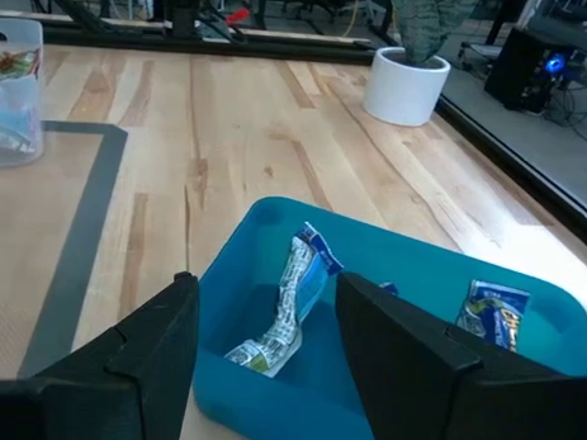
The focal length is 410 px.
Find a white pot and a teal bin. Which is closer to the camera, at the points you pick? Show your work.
White pot: pixel (405, 86), depth ≈ 51.1 cm
Teal bin: pixel (297, 411), depth ≈ 17.4 cm
Depths: 17.4 < 51.1
Closer to the camera: teal bin
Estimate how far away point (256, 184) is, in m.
0.397
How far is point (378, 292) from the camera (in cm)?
9.2
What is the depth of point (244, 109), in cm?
52.9
